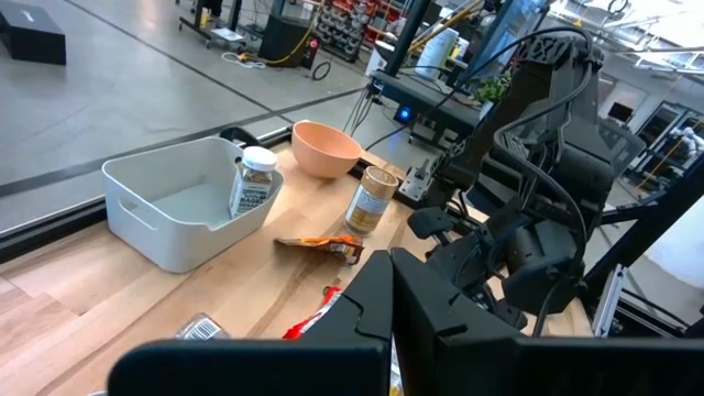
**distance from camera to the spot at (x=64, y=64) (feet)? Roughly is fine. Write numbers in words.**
eight feet

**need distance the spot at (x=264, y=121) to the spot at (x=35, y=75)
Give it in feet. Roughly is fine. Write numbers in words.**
five feet

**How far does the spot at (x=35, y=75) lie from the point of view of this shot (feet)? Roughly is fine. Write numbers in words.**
eight feet

